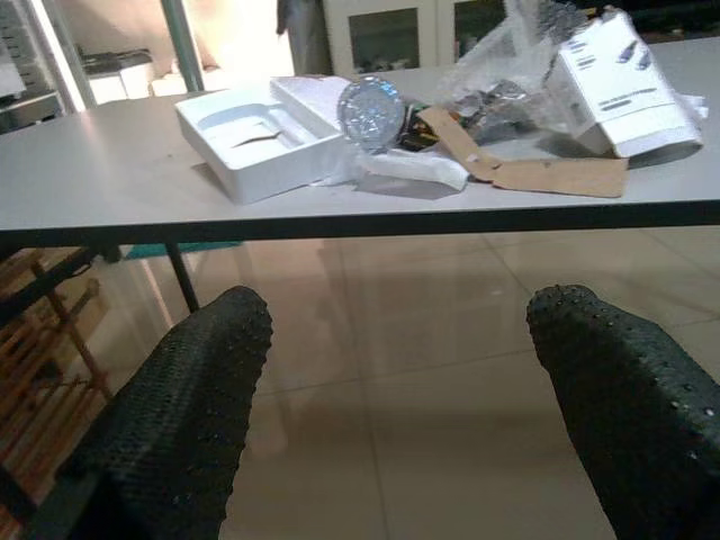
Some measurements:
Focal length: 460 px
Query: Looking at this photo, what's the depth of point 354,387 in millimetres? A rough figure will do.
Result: 1084 mm
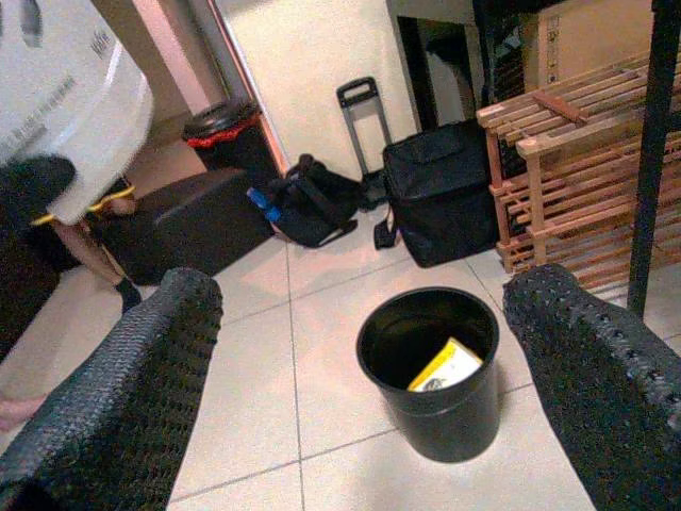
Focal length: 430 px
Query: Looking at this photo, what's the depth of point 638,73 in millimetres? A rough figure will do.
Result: 802 mm
